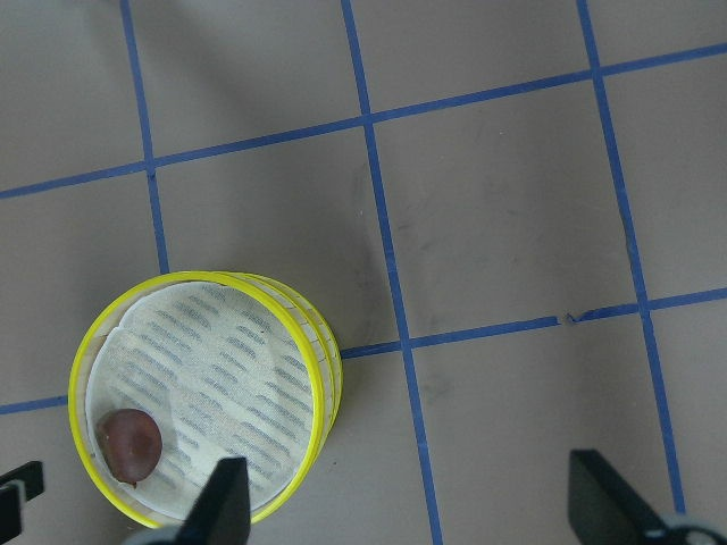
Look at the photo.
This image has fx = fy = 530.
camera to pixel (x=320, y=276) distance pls 21.8 in
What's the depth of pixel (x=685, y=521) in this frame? 20.0 in
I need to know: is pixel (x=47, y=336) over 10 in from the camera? yes
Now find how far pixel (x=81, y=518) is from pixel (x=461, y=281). 19.2 in
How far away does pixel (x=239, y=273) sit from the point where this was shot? 21.3 in
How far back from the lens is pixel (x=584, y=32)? 21.1 in
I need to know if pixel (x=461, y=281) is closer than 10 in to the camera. no
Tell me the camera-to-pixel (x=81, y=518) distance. 22.5 in
